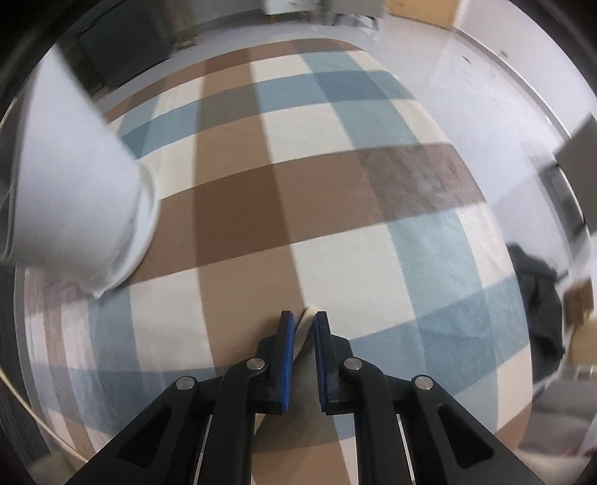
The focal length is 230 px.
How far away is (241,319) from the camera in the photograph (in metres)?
0.130

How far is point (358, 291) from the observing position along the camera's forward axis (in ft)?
0.437

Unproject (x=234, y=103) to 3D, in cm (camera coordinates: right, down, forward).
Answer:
(-6.9, -15.4, 18.1)

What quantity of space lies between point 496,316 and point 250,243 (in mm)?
188

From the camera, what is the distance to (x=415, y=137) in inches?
6.48

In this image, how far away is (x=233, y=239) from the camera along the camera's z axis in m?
0.143

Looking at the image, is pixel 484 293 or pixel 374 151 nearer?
pixel 484 293

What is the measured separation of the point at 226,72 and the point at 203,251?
23.3cm

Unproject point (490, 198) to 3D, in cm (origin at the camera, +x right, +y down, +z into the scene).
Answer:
(16.7, -5.5, 15.1)

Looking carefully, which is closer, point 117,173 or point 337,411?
point 337,411

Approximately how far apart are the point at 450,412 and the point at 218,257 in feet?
0.474

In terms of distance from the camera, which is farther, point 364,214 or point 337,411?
point 364,214

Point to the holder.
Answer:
[75,187]

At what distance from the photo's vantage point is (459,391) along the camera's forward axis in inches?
4.43

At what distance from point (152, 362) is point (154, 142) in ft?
0.661

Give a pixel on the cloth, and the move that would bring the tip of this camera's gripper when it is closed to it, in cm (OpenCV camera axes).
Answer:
(336, 187), offset (2.1, -8.6, 2.2)

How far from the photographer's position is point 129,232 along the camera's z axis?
0.118 meters

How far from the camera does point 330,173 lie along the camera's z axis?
0.154 meters

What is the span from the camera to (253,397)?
0.211 feet
